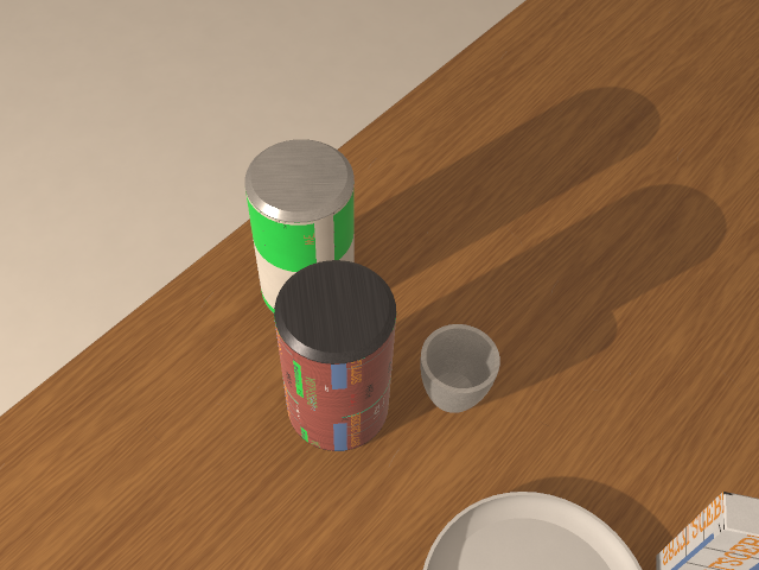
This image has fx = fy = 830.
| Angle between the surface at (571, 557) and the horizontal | 0 degrees |
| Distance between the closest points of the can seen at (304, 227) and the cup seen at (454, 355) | 7.1 centimeters |
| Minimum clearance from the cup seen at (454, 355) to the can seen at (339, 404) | 2.0 centimeters |
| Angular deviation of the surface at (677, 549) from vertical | 0 degrees |
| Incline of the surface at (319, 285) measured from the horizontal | 0 degrees |
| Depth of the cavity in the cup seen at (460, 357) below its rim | 4.3 centimeters |
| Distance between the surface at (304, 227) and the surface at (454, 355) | 13.9 centimeters |
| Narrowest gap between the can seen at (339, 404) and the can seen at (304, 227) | 3.0 centimeters |
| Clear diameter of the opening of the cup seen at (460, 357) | 4.2 centimeters |
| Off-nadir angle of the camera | 34 degrees |
